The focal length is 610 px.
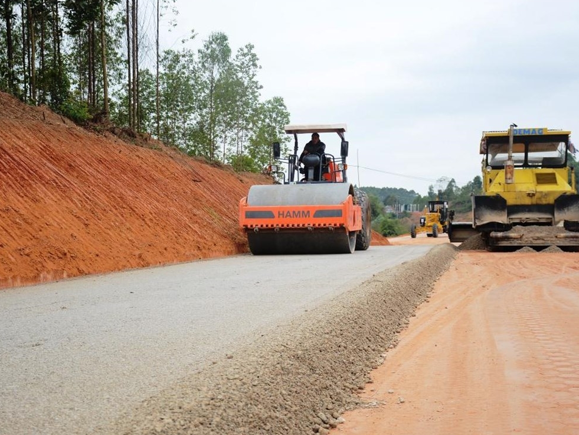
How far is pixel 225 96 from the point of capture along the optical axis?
40220 millimetres

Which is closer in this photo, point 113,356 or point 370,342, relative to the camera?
point 113,356

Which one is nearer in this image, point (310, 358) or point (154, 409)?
point (154, 409)

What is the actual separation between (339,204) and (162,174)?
715cm

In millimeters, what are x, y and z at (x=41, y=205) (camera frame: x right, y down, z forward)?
(-4945, -230, 12211)

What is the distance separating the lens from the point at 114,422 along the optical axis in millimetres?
2733

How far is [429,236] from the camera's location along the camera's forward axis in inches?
1683

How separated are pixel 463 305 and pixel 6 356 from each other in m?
5.24

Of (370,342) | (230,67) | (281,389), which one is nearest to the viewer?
(281,389)

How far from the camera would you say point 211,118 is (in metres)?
37.9

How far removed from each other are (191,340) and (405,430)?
6.18 feet

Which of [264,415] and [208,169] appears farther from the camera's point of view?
[208,169]

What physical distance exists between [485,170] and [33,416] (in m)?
17.3

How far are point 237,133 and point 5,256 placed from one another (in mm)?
33140

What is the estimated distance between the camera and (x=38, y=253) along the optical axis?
403 inches

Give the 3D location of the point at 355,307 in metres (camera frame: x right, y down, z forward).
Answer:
(0.64, 0.87, 5.92)

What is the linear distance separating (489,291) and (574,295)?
3.75 ft

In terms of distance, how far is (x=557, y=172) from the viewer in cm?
1778

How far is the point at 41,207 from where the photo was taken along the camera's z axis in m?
12.1

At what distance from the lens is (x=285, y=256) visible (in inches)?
584

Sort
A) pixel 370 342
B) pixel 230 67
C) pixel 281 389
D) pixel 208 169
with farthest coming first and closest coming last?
1. pixel 230 67
2. pixel 208 169
3. pixel 370 342
4. pixel 281 389

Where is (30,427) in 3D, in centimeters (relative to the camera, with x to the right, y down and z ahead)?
(-115, 93, 272)

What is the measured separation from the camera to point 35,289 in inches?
330
